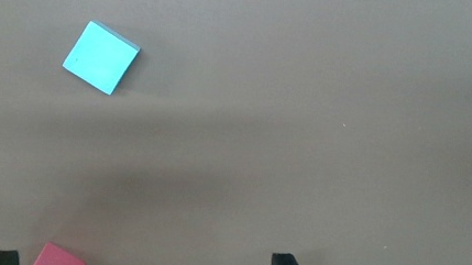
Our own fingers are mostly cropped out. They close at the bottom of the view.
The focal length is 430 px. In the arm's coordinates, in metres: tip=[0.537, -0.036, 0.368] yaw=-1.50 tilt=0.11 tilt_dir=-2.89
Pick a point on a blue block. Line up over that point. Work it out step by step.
Blue block: at (100, 57)
Where the gripper would land: (159, 92)
Offset right in the picture: about -0.063 m
Offset up in the picture: about 0.051 m
Picture right, in the arm's axes = (cos(yaw), sin(yaw)) = (cos(-1.50), sin(-1.50)) = (0.071, -0.997)
Picture up, in the arm's axes = (-sin(yaw), cos(yaw)) = (0.997, 0.071)
Move = offset right * picture right + offset up * picture up = -0.063 * (0.071, -0.997) + 0.051 * (0.997, 0.071) = (0.046, 0.066) m
Goal = tip + move = (0.537, -0.036) + (0.046, 0.066) = (0.583, 0.030) m
Distance to move = sqrt(0.046^2 + 0.066^2) = 0.080 m
Lined up already (within 0.02 m)? 0.080 >= 0.02, so no
